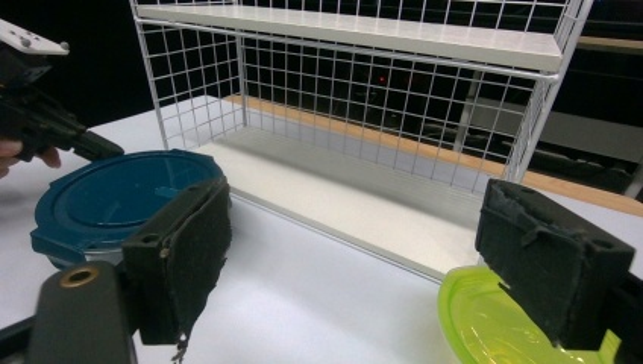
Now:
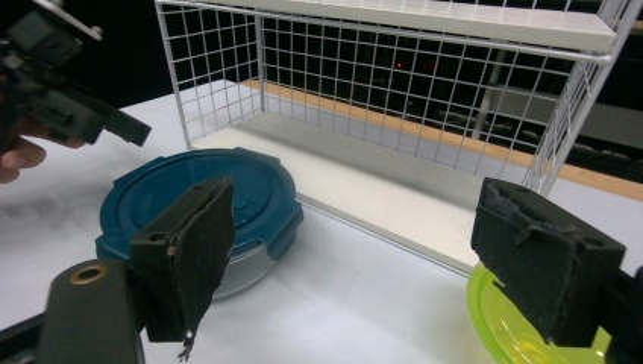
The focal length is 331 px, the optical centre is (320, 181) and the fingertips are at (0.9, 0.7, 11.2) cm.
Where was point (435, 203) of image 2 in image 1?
[413, 214]
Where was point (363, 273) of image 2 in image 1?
[337, 281]
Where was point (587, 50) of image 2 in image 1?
[542, 70]
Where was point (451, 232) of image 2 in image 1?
[428, 242]
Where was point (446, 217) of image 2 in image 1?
[423, 227]
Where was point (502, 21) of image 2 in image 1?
[466, 43]
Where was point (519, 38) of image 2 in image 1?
[483, 58]
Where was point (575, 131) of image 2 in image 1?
[533, 144]
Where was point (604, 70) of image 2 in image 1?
[554, 88]
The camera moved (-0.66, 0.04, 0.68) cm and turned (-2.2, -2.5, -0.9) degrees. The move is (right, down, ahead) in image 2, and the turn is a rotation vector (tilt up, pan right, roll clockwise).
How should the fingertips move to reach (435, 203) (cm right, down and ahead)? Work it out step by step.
Same point in image 1: (413, 214)
Lens distortion: small
Corrected for the turn = (413, 214) rotated by (2.2, 2.5, 0.9) degrees = (428, 203)
Shift in x = 428 - 435 = -7 px, too small to triangulate
Estimated depth: about 35.0 cm
Right of the camera = (x - centre x) * depth / focal length = (435 - 320) * 35.0 / 331 = 12.2 cm
Down from the camera = (y - centre y) * depth / focal length = (203 - 181) * 35.0 / 331 = 2.3 cm
Offset = (right, down, depth) - fingertips = (12.2, 2.3, 35.0) - (0.9, 0.7, 11.2) = (11.3, 1.6, 23.8) cm
Between the fingers? no
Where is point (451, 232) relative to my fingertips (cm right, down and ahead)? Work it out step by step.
Same point in image 1: (428, 242)
Lens distortion: small
Corrected for the turn = (428, 242) rotated by (2.2, 2.5, 0.9) degrees = (443, 232)
Shift in x = 443 - 451 = -8 px, too small to triangulate
Estimated depth: about 31.3 cm
Right of the camera = (x - centre x) * depth / focal length = (451 - 320) * 31.3 / 331 = 12.4 cm
Down from the camera = (y - centre y) * depth / focal length = (232 - 181) * 31.3 / 331 = 4.8 cm
Offset = (right, down, depth) - fingertips = (12.4, 4.8, 31.3) - (0.9, 0.7, 11.2) = (11.5, 4.1, 20.1) cm
Between the fingers? no
